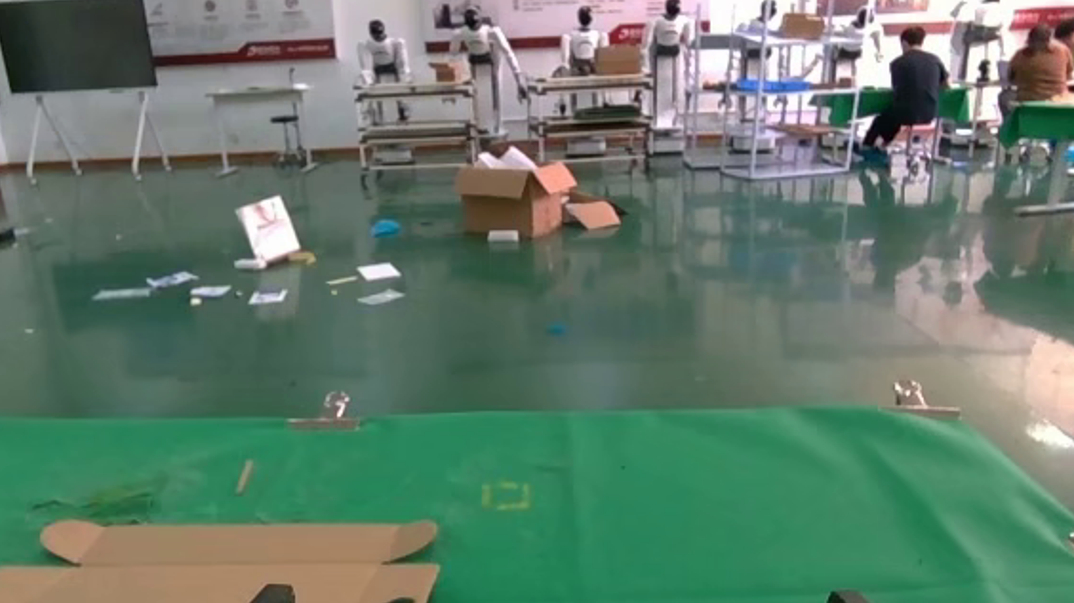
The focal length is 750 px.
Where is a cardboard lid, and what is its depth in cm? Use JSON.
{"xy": [79, 541], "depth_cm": 57.5}
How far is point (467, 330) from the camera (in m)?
3.32
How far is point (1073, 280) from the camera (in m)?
3.75
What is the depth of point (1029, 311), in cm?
338.7
